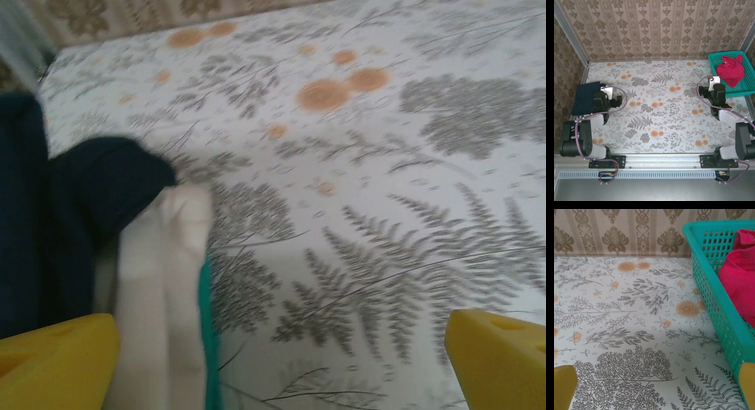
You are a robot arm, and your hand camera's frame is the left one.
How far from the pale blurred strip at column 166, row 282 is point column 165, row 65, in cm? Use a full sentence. In the real scene, point column 165, row 65 and the pale blurred strip at column 166, row 282 are separated by 26.2 cm, point to point.
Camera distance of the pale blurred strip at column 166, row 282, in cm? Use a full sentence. The pale blurred strip at column 166, row 282 is at a depth of 14.0 cm.
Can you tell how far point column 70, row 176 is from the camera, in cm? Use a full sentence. In camera coordinates, point column 70, row 176 has a depth of 12.2 cm.
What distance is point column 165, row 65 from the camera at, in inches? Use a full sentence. The distance between the lens and point column 165, row 65 is 12.9 in.
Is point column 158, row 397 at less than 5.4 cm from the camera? nope
